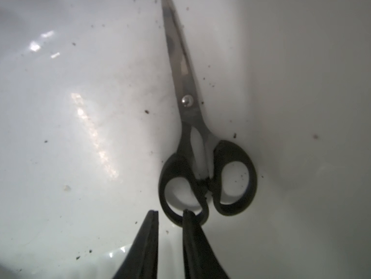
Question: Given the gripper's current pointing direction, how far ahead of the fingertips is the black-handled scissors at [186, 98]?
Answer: 1.7 centimeters

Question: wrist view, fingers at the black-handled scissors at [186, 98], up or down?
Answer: Up

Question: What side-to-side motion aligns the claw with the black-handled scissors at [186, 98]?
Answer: Right: 0.7 centimeters

